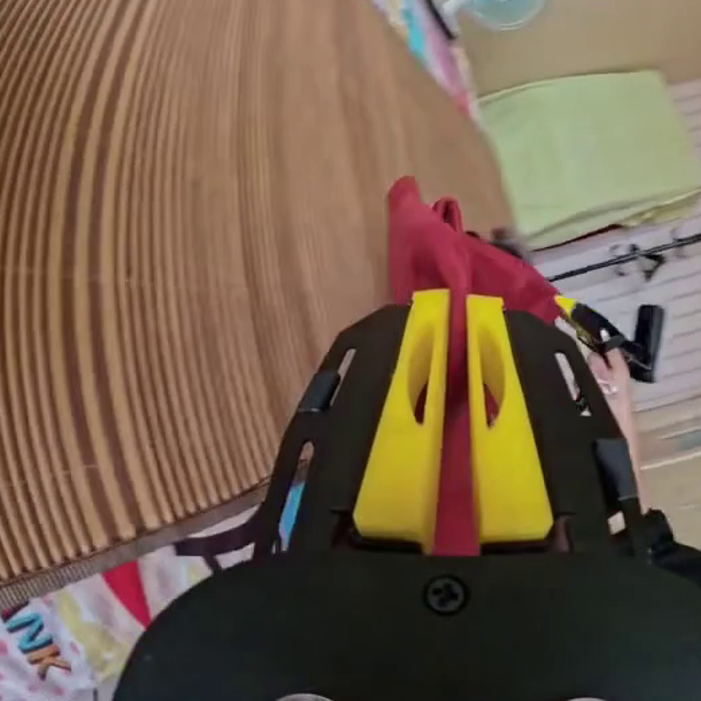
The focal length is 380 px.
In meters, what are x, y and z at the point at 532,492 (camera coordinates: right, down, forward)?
(0.033, 0.028, 0.064)

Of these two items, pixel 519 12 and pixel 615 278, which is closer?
pixel 519 12

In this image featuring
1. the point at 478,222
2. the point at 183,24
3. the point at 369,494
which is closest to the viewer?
the point at 369,494

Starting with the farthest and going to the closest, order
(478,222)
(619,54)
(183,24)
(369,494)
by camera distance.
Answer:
(619,54) > (478,222) > (183,24) > (369,494)

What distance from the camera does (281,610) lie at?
0.053 meters

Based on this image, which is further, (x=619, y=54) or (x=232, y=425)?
(x=619, y=54)

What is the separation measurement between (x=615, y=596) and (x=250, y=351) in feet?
0.918

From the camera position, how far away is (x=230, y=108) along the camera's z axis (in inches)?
12.00

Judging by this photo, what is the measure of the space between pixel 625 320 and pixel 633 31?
165.7 cm

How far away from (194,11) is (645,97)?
7.273ft

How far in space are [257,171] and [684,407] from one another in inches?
105.52

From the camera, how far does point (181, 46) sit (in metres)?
0.257

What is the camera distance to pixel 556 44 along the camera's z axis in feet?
4.147

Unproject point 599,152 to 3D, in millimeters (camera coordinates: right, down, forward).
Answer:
(1209, -998, 1439)

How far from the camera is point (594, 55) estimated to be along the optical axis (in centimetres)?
128.9

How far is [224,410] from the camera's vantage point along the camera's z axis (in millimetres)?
266

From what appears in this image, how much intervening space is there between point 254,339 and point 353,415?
0.227m

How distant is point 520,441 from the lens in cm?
7.2

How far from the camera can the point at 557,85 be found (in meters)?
1.472

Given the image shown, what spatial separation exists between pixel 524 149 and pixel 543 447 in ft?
6.753

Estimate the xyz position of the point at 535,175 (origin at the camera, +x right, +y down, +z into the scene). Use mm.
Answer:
(905, -892, 1622)

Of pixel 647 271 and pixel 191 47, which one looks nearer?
pixel 191 47

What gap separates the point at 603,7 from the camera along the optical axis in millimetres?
973
